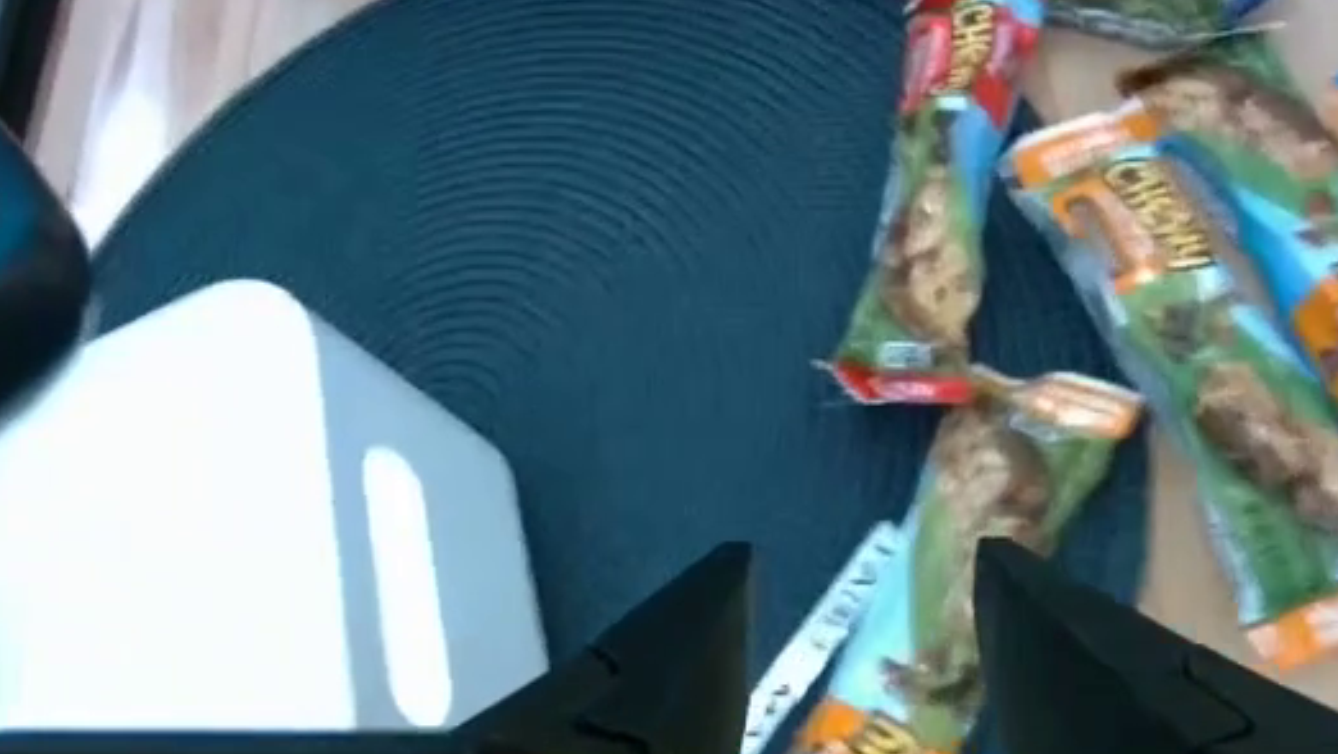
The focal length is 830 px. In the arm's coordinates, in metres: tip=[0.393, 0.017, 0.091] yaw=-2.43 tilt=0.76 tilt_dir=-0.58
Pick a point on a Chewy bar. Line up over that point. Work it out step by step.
Chewy bar: pixel (1336, 573)
Spot straight below the gripper: (932, 650)
Gap right in the image ≈ 0.083 m
Gap up in the image ≈ 0.013 m
Image right, in the arm's axes = (cos(yaw), sin(yaw)) = (cos(-2.43), sin(-2.43)) = (-0.757, -0.653)
Image up, in the arm's axes = (-sin(yaw), cos(yaw)) = (0.653, -0.757)
Move = gap right · image right + gap up · image up = 0.083 · (-0.757, -0.653) + 0.013 · (0.653, -0.757) = (-0.054, -0.064) m
Goal = tip + move = (0.393, 0.017) + (-0.054, -0.064) = (0.339, -0.047) m
Length of the move = √((-0.054)² + (-0.064)²) = 0.084 m
Lined up to begin with (within 0.02 m)? 0.084 ≥ 0.02, so no
